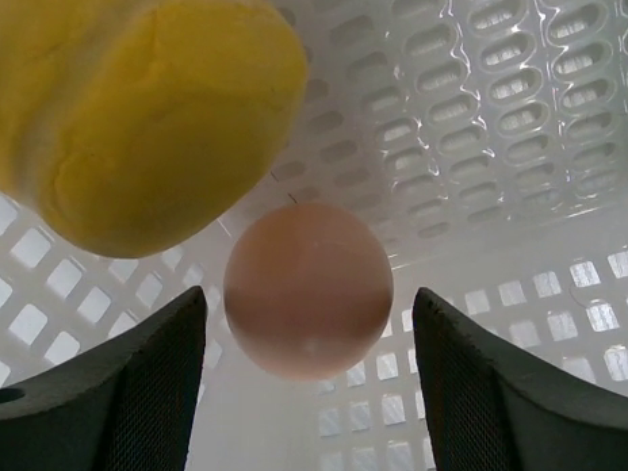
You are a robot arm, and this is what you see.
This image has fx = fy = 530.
Q1. Depth to the small pinkish-tan ball, please. Not visible? Then just say "missing".
A1. 12.0 cm

Q2. How far away does pixel (497, 175) sit from the point where this was shot?
A2. 14.9 cm

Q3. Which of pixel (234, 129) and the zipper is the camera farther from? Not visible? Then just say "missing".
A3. missing

Q4. How far into the scene is pixel (345, 10), counting from the camera?
A4. 12.4 cm

